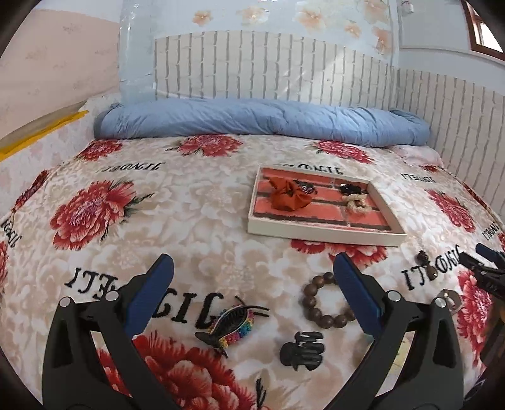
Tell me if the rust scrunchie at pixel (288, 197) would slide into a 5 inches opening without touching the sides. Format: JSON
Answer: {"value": true}
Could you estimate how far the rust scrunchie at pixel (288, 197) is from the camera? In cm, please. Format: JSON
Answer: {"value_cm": 39}
